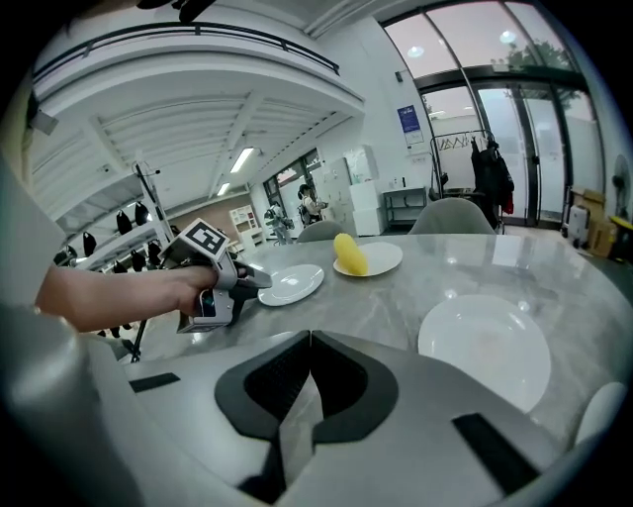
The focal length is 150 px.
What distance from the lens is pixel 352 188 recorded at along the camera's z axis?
257.8cm

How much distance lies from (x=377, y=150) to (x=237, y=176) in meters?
4.29

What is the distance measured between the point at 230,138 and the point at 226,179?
2489 millimetres

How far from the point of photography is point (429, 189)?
76.61 inches

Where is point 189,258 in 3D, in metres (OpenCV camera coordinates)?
(-0.180, 0.002, 0.182)

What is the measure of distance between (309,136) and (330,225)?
372.9 centimetres

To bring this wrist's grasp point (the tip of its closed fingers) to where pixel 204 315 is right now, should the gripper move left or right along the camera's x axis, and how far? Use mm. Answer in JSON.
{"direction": "left", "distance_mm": 127}

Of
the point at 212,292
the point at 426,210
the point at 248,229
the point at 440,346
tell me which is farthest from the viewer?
the point at 248,229

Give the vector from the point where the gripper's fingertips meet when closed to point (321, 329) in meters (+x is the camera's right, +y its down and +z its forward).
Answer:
(0.020, 0.044, 0.084)

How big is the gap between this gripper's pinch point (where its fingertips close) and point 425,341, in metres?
0.13

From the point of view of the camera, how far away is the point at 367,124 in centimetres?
216.5

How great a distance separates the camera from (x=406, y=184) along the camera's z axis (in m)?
2.26

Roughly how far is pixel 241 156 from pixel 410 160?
3.14 metres

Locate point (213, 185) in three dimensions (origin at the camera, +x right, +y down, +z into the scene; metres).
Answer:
(-2.932, -2.122, 3.684)

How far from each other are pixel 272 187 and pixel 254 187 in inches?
31.80

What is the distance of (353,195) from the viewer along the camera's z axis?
8.633 feet

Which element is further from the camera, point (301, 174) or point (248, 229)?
point (248, 229)

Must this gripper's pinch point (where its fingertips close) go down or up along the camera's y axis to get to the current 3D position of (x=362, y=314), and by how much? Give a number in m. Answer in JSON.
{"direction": "down", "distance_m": 0.026}

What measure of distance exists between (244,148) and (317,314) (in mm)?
3167

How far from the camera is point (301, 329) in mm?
200

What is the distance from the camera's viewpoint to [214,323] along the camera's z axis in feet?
0.52

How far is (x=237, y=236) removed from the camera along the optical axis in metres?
5.04

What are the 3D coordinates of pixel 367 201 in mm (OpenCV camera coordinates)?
(985, -1004, 2496)

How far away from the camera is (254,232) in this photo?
5.01m

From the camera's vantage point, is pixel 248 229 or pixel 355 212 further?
pixel 248 229

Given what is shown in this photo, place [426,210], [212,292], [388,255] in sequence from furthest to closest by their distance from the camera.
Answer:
[426,210] → [388,255] → [212,292]

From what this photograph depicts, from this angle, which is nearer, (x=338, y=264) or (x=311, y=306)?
(x=311, y=306)
